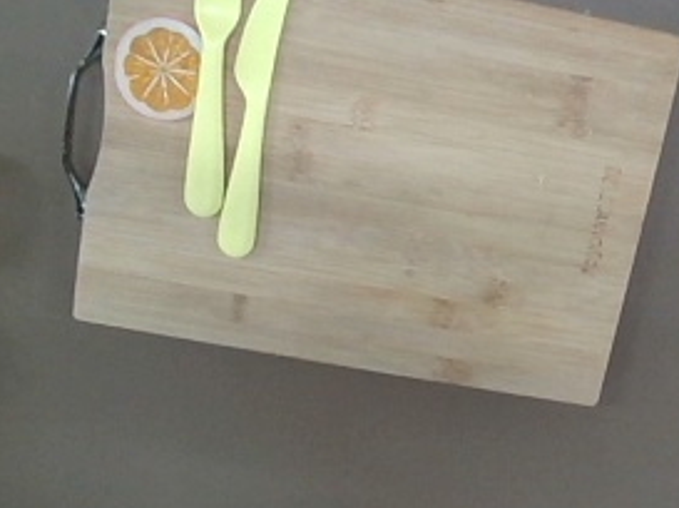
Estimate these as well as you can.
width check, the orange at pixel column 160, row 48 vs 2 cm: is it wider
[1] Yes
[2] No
1
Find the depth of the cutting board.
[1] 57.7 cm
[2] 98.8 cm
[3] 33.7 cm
1
